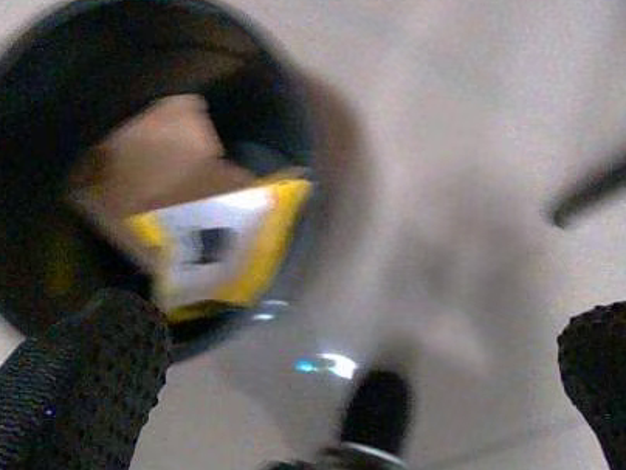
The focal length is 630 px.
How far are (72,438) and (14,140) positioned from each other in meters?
0.462

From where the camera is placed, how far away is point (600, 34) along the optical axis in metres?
0.599

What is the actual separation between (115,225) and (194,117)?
123 mm

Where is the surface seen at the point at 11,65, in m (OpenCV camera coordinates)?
(-0.211, -0.117, 0.441)

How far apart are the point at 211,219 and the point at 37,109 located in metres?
0.156

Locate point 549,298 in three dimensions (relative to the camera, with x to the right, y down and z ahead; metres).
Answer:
(0.225, 0.061, 0.583)

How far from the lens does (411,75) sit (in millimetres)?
623

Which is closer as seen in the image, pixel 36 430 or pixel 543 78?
pixel 36 430

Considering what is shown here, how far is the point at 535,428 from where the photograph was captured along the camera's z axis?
22.54 inches

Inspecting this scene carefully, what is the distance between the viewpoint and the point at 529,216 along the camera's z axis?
23.35 inches

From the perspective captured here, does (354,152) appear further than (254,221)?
Yes

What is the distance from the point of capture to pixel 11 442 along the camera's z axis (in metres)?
0.060

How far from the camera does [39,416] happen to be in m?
0.064

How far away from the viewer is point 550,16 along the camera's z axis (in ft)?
1.997

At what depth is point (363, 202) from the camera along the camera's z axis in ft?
2.025

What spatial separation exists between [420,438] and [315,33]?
0.418 m

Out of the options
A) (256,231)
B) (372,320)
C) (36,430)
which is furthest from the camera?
(372,320)

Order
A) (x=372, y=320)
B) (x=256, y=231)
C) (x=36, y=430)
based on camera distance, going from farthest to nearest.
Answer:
(x=372, y=320), (x=256, y=231), (x=36, y=430)

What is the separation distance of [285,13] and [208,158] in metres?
0.190

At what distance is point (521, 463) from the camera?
0.571 meters

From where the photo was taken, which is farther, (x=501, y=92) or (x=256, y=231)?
(x=501, y=92)

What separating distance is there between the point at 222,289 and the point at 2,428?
410 mm

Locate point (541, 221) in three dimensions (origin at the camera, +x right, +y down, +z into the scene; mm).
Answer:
(219, -13, 591)
